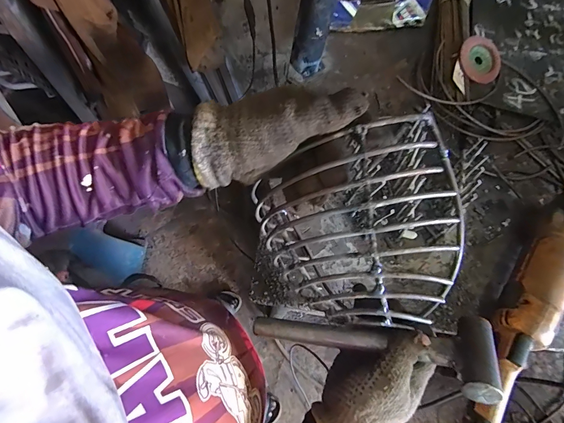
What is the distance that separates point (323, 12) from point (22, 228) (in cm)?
46.7

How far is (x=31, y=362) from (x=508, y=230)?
0.59 metres

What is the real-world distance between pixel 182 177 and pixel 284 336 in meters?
0.21

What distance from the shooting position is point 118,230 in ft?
4.42

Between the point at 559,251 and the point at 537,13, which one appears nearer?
the point at 559,251

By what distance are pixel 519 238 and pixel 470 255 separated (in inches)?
3.51

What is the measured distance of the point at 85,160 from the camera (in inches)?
10.92

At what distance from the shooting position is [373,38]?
643 mm

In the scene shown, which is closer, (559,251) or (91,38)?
(559,251)

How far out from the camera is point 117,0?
42.66 inches

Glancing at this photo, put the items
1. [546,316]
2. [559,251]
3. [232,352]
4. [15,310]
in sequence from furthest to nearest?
1. [559,251]
2. [546,316]
3. [232,352]
4. [15,310]

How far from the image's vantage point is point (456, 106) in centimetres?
56.9

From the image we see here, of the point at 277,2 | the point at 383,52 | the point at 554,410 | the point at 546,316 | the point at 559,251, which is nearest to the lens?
the point at 546,316

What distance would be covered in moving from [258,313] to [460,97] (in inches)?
39.33

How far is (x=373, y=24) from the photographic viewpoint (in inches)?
24.75

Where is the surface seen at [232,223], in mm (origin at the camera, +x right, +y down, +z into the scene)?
(-212, 53, 1412)

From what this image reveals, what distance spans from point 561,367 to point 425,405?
56.6 cm

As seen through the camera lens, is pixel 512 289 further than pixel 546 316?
Yes

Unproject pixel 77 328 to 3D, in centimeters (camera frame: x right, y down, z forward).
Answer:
(-12.5, 7.2, 20.0)

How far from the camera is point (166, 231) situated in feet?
4.59

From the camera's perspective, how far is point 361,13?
1.987 ft

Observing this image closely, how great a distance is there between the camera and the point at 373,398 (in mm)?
286

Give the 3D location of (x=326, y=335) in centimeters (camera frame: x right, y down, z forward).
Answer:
(4.8, 13.5, 35.6)
